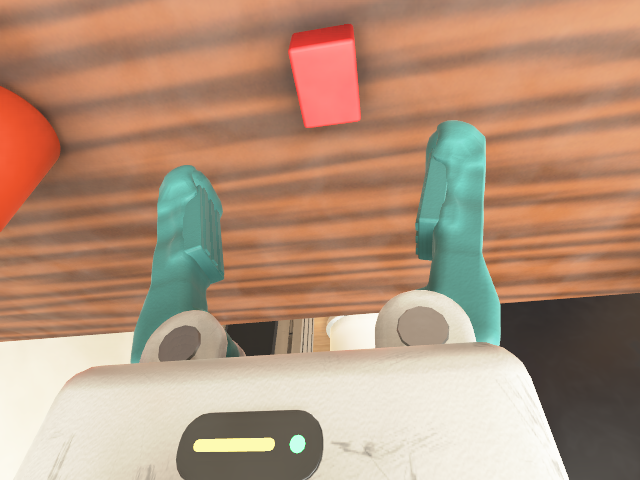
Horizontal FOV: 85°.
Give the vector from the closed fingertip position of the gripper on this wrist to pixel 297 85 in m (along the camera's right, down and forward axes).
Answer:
(-0.009, -0.050, 0.045)

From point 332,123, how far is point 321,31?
0.04m

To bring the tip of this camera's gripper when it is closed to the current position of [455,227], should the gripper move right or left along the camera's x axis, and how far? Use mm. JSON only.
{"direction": "right", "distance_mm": 33}

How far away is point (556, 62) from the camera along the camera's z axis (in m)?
0.17

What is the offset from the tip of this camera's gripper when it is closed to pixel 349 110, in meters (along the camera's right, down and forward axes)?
(0.016, -0.041, 0.054)

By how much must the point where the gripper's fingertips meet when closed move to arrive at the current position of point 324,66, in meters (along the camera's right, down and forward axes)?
(0.004, -0.055, 0.038)

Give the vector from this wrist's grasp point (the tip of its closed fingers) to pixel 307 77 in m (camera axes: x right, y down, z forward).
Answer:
(-0.004, -0.052, 0.042)

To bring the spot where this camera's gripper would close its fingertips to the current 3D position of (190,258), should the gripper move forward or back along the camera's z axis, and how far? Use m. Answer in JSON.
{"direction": "back", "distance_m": 0.025}

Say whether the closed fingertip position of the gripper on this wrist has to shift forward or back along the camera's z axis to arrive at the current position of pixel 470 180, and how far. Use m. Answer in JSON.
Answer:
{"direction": "back", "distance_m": 0.029}

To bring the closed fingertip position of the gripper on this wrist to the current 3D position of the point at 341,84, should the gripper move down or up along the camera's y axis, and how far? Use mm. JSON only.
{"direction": "up", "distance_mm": 50}

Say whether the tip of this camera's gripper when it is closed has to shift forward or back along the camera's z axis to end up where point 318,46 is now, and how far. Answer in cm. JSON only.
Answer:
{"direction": "forward", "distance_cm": 3.2}

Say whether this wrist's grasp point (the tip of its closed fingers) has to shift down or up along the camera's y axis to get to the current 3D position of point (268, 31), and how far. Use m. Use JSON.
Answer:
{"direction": "up", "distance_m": 0.077}

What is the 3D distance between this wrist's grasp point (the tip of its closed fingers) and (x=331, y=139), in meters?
0.10

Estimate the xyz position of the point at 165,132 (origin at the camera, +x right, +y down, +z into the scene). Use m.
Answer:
(-0.094, -0.066, 0.212)

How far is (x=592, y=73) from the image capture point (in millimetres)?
179

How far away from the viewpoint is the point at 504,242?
0.28 meters

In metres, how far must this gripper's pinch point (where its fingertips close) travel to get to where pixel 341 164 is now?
0.11

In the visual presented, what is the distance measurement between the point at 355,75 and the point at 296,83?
0.092ft

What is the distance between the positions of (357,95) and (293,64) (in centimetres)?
3.4

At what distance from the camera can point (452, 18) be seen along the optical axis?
0.532 feet
